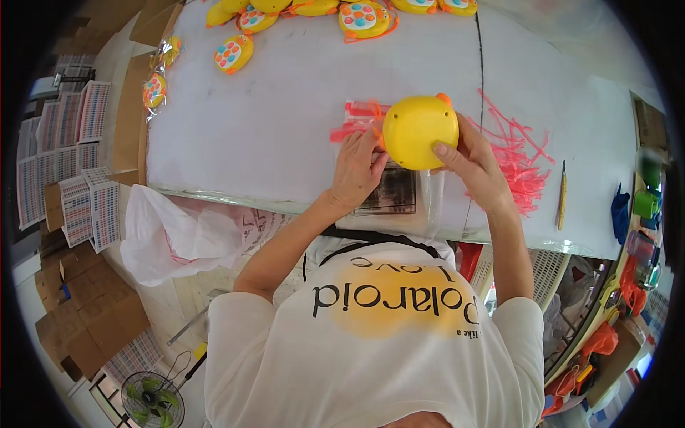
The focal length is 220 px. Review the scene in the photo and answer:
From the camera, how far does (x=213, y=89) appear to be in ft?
1.153

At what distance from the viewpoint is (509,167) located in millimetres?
301

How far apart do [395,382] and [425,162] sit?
0.714ft

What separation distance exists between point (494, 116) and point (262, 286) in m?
0.478

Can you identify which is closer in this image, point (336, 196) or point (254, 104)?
point (336, 196)

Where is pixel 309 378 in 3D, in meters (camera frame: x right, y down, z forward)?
(-0.028, 0.128, 0.139)

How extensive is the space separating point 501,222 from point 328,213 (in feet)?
0.767

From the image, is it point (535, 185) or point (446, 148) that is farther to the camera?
point (535, 185)

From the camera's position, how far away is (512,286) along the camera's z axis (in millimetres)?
242

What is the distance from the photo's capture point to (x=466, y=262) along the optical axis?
65.9 cm

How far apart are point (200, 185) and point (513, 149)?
0.633 m

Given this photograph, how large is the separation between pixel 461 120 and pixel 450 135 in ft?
0.076

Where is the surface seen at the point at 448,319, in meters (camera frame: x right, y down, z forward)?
(0.097, 0.096, 0.174)

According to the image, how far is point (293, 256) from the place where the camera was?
322 mm

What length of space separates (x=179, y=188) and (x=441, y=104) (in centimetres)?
55.9

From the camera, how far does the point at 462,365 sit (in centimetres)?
13.7

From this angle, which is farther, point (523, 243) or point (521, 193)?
point (521, 193)

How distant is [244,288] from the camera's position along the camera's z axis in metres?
0.299

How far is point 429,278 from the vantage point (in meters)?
0.208

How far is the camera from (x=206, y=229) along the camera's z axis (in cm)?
42.6

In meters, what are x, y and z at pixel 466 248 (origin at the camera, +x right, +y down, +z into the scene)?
(0.417, 0.107, 0.667)
